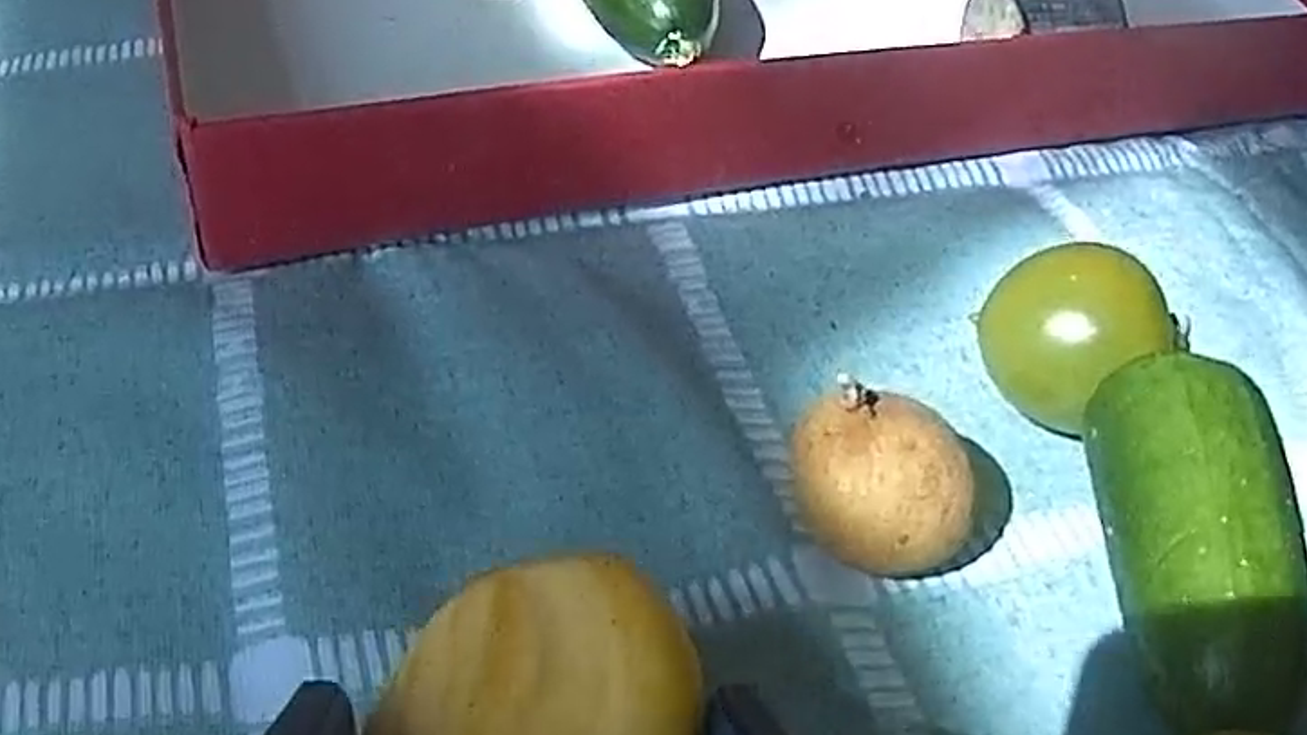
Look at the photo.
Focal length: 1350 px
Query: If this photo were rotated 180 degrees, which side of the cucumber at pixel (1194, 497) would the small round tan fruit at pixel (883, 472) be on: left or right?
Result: right
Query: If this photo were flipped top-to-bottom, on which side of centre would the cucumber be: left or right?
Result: right
